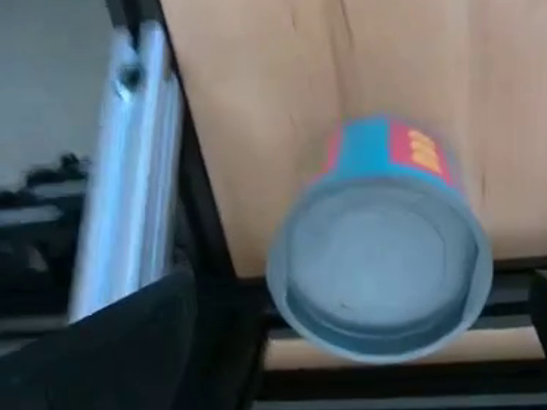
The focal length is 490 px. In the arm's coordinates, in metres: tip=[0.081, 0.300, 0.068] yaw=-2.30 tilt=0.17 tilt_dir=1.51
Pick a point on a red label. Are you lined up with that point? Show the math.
Red label: pixel (423, 151)
Spot straight below the gripper: (378, 225)
Error right in the picture ≈ 0.011 m
Error up in the picture ≈ 0.014 m
Picture right, in the arm's axes = (cos(yaw), sin(yaw)) = (cos(-2.30), sin(-2.30)) = (-0.666, -0.746)
Picture up, in the arm's axes = (-sin(yaw), cos(yaw)) = (0.746, -0.666)
Move = error right × picture right + error up × picture up = 0.011 × (-0.666, -0.746) + 0.014 × (0.746, -0.666) = (0.003, -0.018) m
New position = tip + move = (0.081, 0.300) + (0.003, -0.018) = (0.084, 0.282) m
Distance to move = √(0.003² + (-0.018)²) = 0.018 m
Lined up (within 0.02 m)? 0.018 < 0.02, so yes
